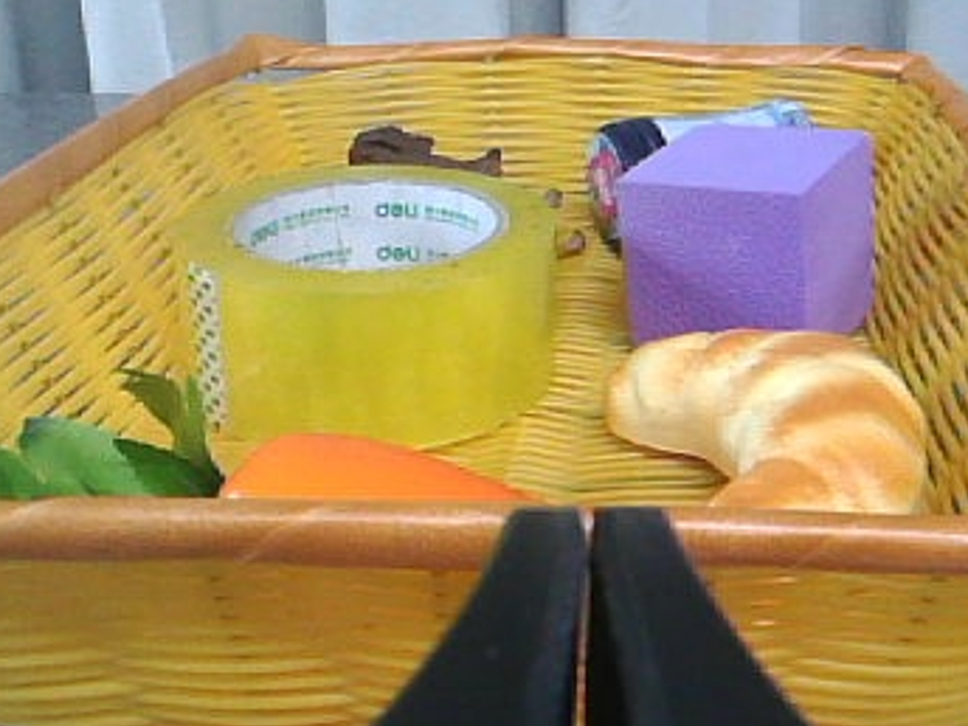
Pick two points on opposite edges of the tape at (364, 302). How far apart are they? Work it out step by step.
Actual span ≈ 9.8 cm
Edge pixels: (188, 303), (548, 308)
Span in pixels = sqrt((548 - 188)^2 + (308 - 303)^2) = 360 px
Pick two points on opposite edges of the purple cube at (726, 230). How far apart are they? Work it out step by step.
Actual span ≈ 8.0 cm
Edge pixels: (622, 236), (872, 222)
Span in pixels = sqrt((872 - 622)^2 + (236 - 222)^2) = 250 px
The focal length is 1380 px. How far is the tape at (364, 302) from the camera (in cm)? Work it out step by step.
Distance from the camera = focal length * actual span / span in pixels = 1380 * 9.8 / 360 = 37.6 cm
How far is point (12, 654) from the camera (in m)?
0.23
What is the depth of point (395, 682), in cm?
23.6
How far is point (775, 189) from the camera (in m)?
0.39
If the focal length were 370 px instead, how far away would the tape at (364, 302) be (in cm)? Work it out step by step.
Distance from the camera = focal length * actual span / span in pixels = 370 * 9.8 / 360 = 10.1 cm
